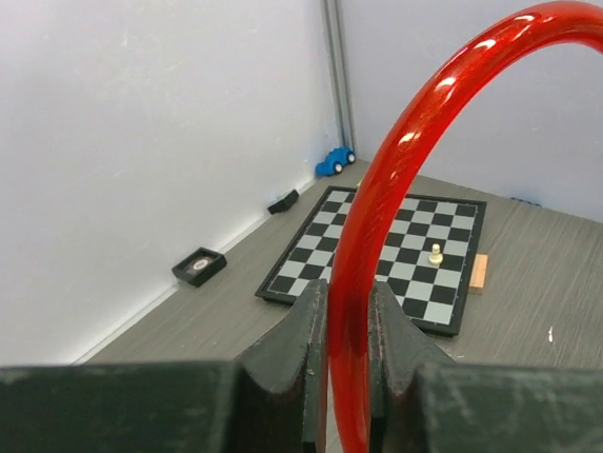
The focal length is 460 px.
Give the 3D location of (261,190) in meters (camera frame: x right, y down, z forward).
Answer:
(-0.077, -0.072, 0.930)

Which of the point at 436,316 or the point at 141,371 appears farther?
the point at 436,316

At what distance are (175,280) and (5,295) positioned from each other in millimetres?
249

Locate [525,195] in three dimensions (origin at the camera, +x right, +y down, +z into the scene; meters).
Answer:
(0.436, -0.061, 0.840)

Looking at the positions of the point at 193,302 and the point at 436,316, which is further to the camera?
the point at 193,302

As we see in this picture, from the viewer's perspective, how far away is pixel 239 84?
0.820m

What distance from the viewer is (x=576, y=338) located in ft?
1.860

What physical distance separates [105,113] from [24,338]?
1.087 ft

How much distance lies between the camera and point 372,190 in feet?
0.385

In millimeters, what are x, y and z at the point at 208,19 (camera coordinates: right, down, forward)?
(-143, -326, 741)

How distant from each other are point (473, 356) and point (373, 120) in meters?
0.592

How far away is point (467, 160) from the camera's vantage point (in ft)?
2.915

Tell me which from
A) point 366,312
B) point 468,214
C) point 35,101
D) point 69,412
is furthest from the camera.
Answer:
point 468,214

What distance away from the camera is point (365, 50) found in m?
0.917

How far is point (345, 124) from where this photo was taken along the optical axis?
1.051 m

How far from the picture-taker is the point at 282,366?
78 millimetres

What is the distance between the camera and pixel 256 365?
0.078 m

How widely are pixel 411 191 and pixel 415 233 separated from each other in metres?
0.177

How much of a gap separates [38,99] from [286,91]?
441 millimetres

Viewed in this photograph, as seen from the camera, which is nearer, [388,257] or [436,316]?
[436,316]

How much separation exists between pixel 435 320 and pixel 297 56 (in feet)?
1.899

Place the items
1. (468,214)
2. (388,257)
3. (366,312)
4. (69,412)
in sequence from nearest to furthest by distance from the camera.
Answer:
(69,412), (366,312), (388,257), (468,214)

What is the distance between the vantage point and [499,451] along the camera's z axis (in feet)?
0.095
